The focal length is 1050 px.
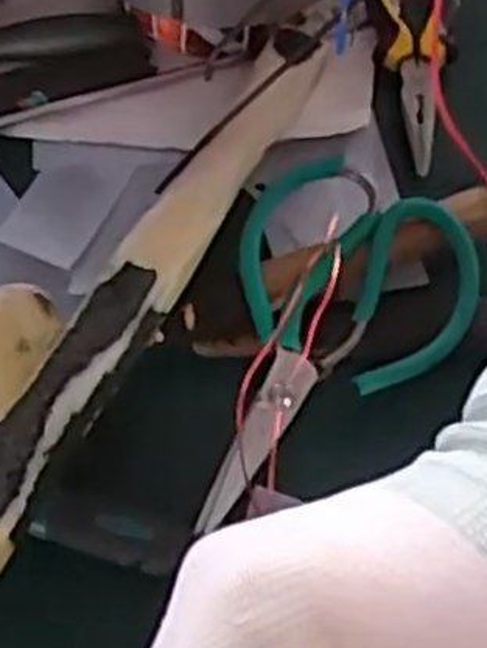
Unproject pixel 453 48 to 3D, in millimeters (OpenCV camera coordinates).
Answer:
(110, -146, 562)

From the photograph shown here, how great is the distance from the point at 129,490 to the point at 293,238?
0.585 feet

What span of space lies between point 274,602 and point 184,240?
0.948ft

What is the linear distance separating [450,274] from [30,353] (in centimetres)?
20.2

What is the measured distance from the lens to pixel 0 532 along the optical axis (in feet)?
1.232

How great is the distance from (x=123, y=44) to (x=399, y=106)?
0.151 m

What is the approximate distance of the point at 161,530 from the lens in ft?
1.427

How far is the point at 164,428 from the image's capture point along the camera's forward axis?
58.2 cm

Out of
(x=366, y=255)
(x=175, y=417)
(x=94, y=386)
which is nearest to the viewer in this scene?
(x=94, y=386)

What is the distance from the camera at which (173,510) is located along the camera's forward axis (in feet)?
1.969

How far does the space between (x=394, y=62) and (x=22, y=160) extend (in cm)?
20.4

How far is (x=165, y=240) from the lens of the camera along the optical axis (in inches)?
18.01

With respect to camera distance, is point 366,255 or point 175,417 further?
point 175,417

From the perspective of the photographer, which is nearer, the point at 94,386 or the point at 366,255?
the point at 94,386

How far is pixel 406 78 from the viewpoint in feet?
1.833

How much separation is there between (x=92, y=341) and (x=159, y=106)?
17.6 cm

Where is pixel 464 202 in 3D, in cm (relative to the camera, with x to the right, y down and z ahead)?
(10.3, -5.8, 50.6)

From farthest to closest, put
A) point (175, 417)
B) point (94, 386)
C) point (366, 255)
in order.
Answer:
point (175, 417)
point (366, 255)
point (94, 386)

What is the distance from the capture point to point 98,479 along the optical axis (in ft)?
1.906

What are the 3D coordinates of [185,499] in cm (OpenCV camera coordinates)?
(-3.4, 9.9, 59.8)

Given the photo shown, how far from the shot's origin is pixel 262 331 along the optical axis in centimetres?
48.7

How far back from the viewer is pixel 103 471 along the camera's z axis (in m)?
0.582
